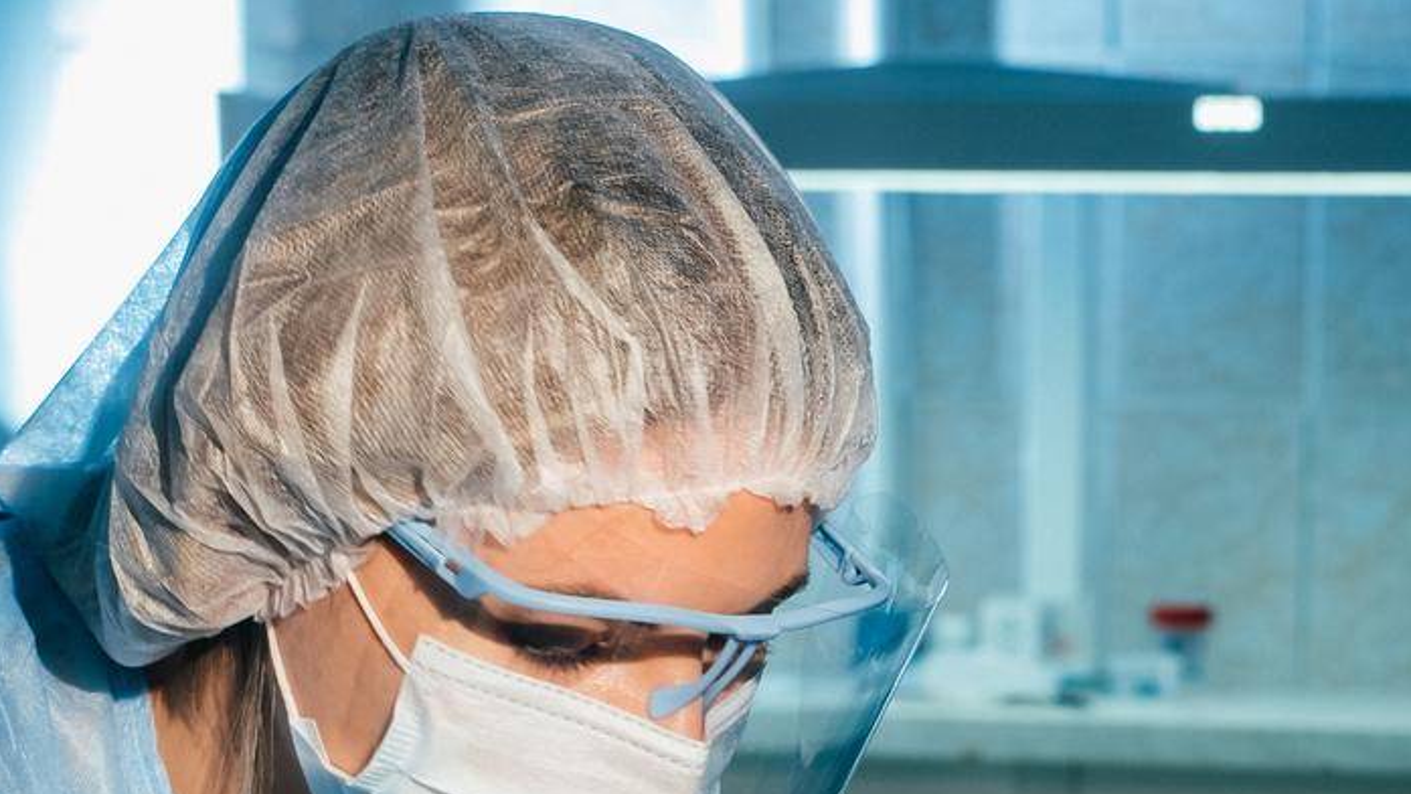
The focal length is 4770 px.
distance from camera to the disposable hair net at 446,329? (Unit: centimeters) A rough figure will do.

143 centimeters.

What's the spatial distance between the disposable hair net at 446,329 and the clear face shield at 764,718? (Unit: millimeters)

283 millimeters.

